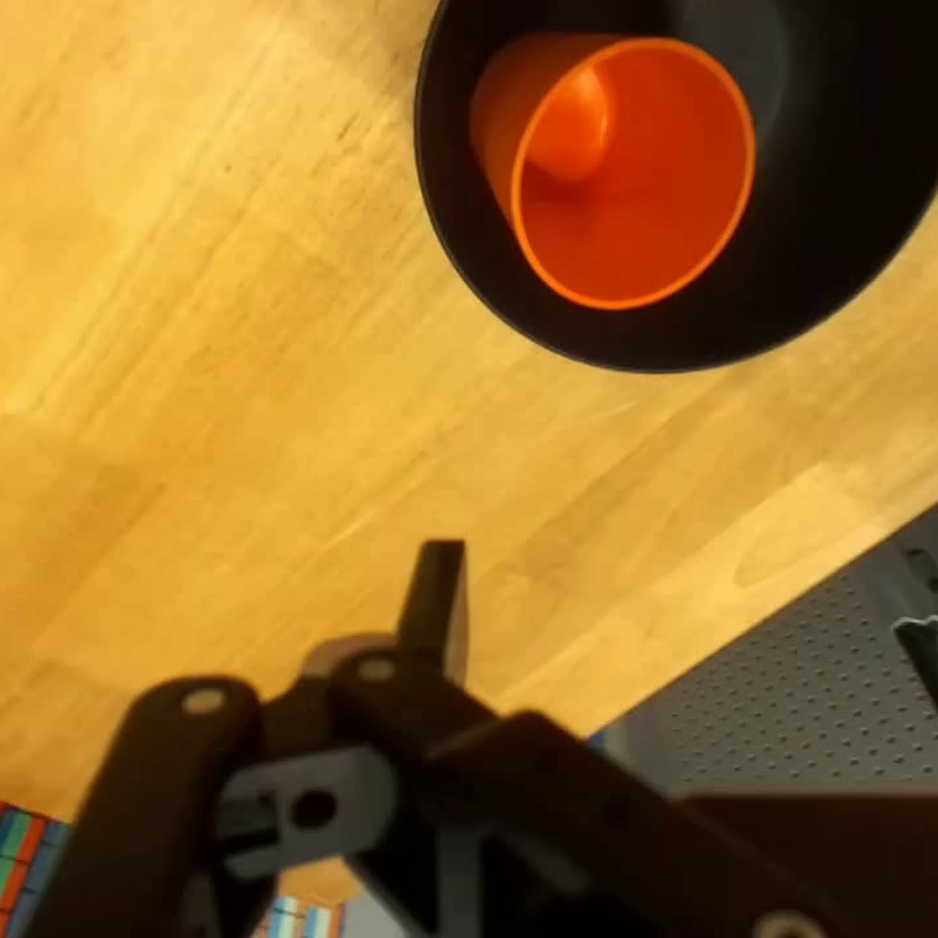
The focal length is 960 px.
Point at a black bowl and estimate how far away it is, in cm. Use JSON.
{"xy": [844, 67], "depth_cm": 33.2}
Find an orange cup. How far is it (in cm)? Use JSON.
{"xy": [614, 128], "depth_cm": 34.9}
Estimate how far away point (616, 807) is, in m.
0.085
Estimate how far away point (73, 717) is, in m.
0.572
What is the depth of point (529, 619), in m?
0.544
